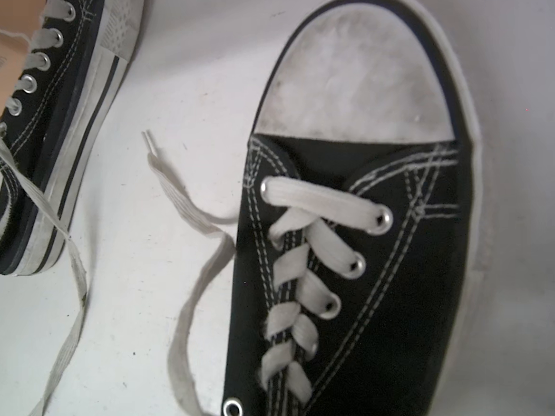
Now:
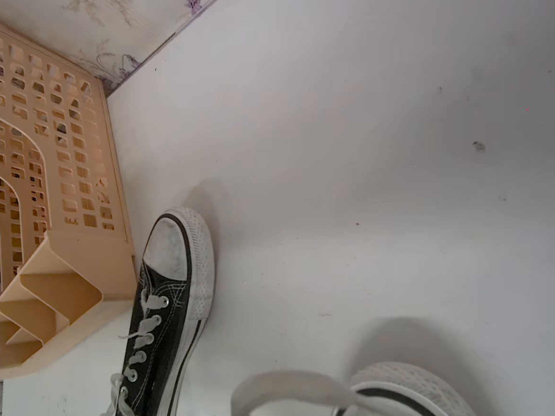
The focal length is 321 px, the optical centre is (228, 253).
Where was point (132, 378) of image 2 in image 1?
[15, 111]
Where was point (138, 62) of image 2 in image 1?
out of view
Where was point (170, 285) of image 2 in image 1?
out of view
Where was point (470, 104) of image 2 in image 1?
out of view
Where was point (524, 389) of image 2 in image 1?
[524, 25]
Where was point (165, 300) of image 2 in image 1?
[71, 10]
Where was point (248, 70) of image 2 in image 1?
out of view
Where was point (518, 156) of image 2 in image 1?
out of view
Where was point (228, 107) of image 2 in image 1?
out of view
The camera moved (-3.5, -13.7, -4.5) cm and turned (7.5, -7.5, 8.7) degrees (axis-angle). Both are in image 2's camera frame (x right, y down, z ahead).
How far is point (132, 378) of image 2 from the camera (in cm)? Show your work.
Match in image 1: (15, 111)
Lens distortion: small, but non-square pixels can throw off triangulation
Depth by eye ≈ 27.5 cm
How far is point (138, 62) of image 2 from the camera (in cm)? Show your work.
Match in image 1: out of view, so can't triangulate
Depth by eye ≈ 42.4 cm
